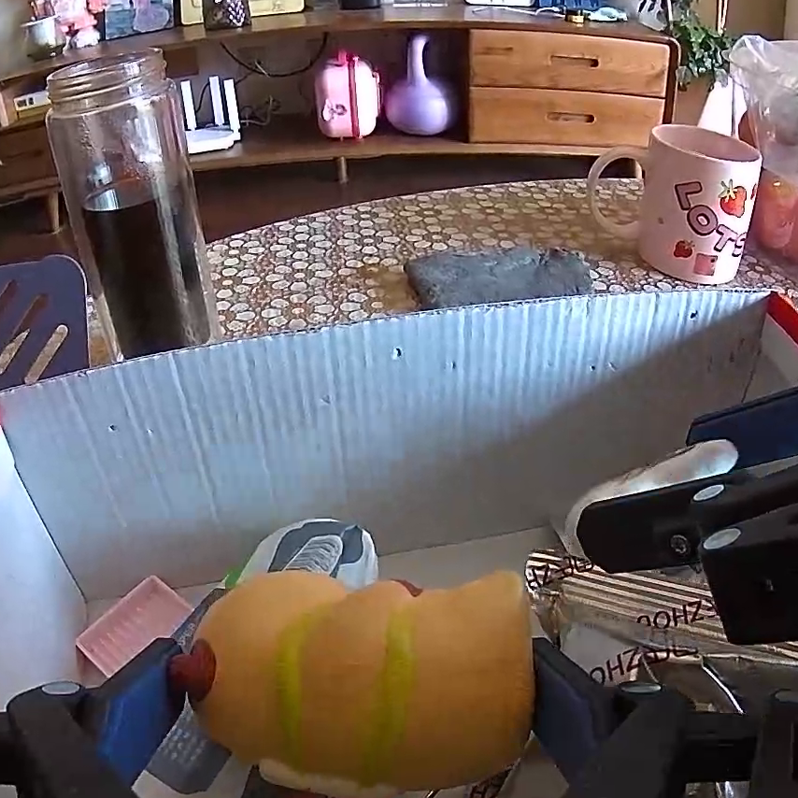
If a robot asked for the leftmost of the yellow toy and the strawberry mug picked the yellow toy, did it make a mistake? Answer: no
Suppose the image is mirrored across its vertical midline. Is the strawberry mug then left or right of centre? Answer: left
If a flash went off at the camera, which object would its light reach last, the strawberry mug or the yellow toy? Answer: the strawberry mug
